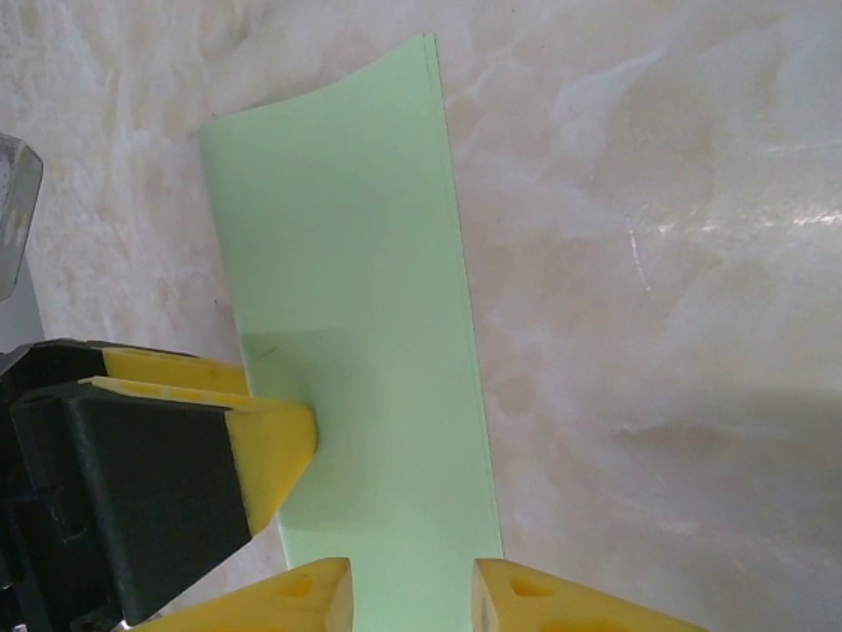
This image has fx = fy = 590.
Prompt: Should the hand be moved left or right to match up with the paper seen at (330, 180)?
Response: Left

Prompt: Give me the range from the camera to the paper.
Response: 166 mm

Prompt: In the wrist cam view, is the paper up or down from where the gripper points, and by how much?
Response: Up 47 mm

